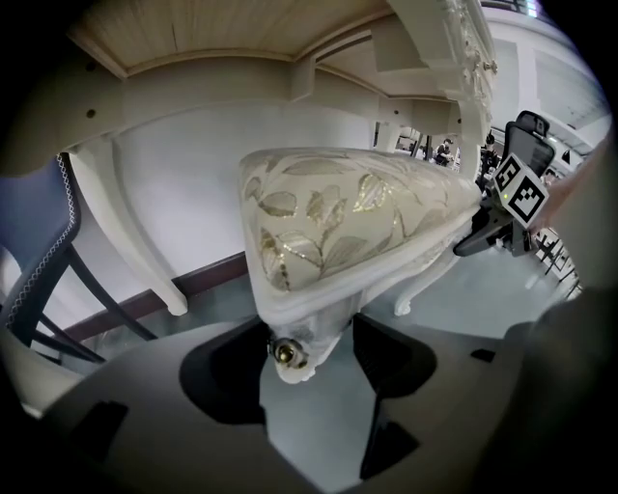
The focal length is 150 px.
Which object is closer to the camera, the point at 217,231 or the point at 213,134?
the point at 213,134

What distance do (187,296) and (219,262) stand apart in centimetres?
21.9

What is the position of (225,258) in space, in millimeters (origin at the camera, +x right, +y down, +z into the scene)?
(-333, 43, 523)

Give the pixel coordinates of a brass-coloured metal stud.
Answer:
(286,352)

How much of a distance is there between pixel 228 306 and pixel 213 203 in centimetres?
36.7

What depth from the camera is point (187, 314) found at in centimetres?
43.7

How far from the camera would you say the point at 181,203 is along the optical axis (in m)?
0.34

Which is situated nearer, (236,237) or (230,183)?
(230,183)

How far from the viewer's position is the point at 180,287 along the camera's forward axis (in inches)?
17.97

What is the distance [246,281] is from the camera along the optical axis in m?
0.56

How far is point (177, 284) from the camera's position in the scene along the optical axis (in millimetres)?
445

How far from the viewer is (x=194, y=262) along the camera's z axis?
459mm

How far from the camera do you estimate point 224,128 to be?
30.7 centimetres

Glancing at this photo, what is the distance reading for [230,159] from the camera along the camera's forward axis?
0.36m

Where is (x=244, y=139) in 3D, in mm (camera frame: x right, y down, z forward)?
(-196, -323, 354)

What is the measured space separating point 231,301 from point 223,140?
1.775ft

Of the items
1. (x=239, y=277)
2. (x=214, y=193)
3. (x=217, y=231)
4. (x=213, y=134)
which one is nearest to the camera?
(x=213, y=134)

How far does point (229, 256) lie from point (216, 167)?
0.33 meters
